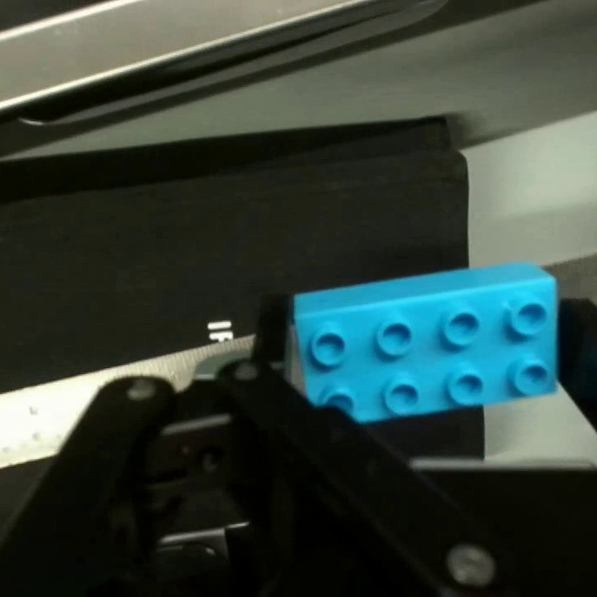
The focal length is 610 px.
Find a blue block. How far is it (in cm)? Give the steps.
Pixel: (426, 365)
Opposite edges: (301, 362), (557, 325)
Size in the image = sqrt((557 - 301)**2 + (362 - 325)**2) = 259 px
Physical size ~ 6.8 cm
Depth = focal length * physical size / size in the image = 610 * 6.8 / 259 = 16.0 cm
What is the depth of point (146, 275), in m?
0.223
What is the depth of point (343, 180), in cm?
22.1
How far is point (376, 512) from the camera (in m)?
0.075
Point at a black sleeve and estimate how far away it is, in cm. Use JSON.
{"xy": [158, 233], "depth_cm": 22.1}
